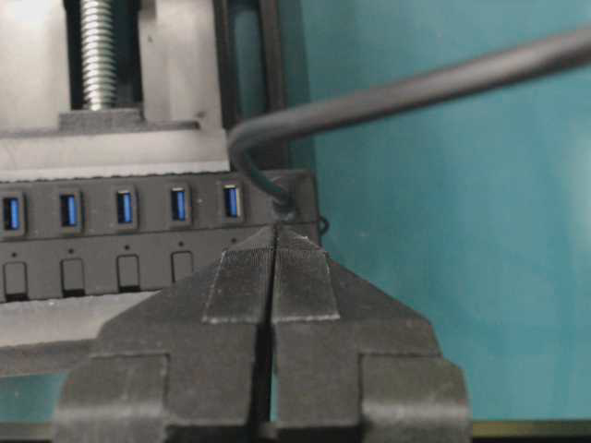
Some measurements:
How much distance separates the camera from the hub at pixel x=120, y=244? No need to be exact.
Maybe 9 in.
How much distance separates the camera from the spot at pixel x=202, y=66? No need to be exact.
Maybe 11 in.
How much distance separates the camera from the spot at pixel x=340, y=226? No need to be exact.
Maybe 12 in.
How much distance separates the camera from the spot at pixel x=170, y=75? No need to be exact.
Maybe 10 in.
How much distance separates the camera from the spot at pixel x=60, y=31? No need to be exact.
Maybe 10 in.
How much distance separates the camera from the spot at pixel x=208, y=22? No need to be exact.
Maybe 11 in.
